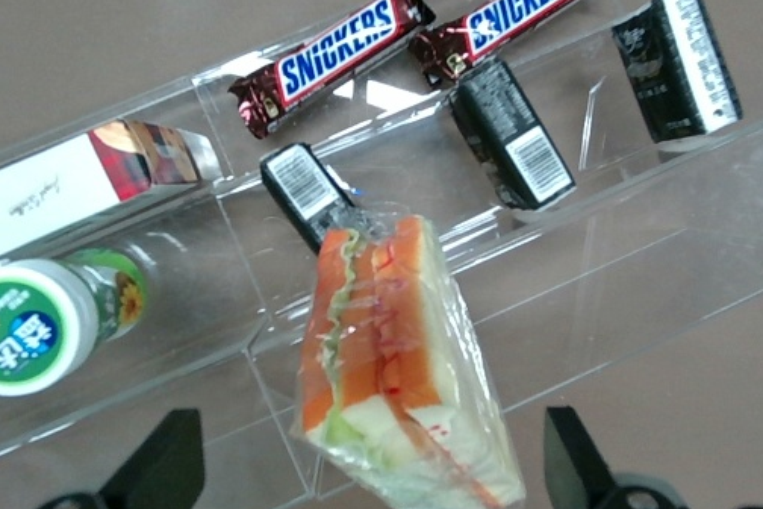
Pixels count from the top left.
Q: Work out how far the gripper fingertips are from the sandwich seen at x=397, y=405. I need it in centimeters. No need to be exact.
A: 1 centimeter
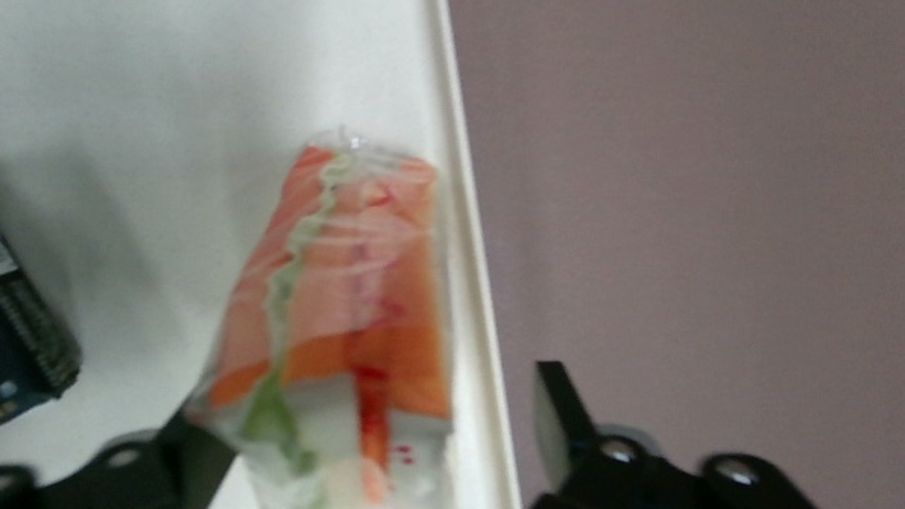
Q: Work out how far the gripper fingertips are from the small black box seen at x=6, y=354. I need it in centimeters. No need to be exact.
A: 11 centimeters
